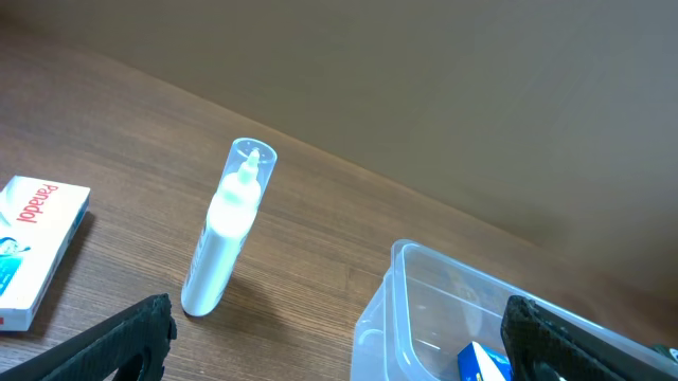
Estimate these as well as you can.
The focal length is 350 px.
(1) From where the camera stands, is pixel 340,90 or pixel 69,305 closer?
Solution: pixel 69,305
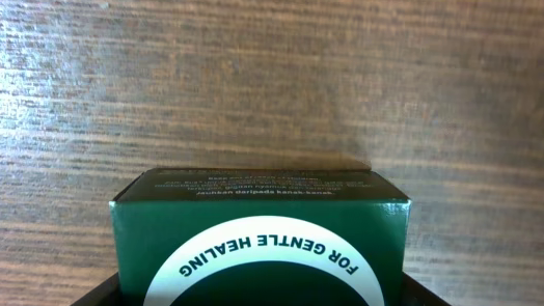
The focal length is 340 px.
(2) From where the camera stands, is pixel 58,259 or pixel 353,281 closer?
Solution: pixel 353,281
